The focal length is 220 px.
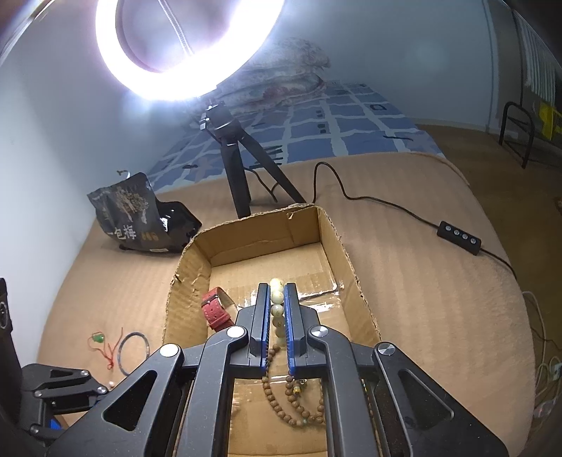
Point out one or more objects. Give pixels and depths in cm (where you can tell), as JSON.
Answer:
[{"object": "cable remote", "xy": [460, 237]}, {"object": "bracelet", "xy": [276, 302]}, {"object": "box", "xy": [337, 246], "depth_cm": 19.8}]

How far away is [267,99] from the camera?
829 millimetres

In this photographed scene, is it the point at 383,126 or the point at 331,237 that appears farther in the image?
the point at 383,126

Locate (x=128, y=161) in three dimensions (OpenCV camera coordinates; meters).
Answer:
(-0.570, -0.279, 0.660)

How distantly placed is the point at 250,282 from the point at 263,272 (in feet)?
0.062

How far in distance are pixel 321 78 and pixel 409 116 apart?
0.862 meters

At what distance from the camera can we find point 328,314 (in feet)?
0.664

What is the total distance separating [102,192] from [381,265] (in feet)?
1.496

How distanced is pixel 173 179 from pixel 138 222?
31.2cm

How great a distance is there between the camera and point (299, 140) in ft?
1.777

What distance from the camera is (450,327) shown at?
0.150 metres

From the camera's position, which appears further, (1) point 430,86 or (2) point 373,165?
(1) point 430,86

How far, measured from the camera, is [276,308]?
4.62 inches

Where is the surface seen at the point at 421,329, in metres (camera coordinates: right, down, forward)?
(0.143, 0.095, 0.163)

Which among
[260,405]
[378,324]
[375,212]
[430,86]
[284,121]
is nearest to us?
[260,405]

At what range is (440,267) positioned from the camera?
198 mm

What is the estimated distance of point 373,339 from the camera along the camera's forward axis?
130 mm

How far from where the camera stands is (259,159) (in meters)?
0.256
